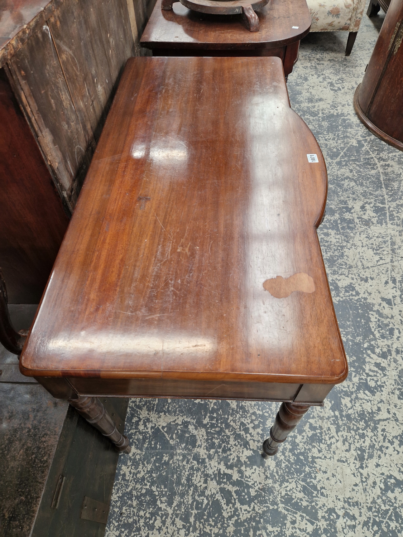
The depth of the table apron at pixel x=185, y=390 is 76.3 cm.
